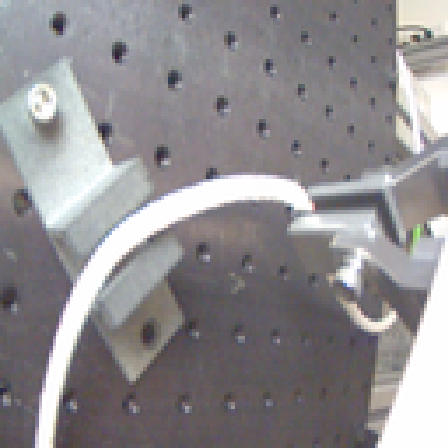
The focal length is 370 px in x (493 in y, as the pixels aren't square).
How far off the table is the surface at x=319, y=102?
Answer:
It's 0.0 cm up.
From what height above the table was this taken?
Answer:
The camera is at 12.6 cm.
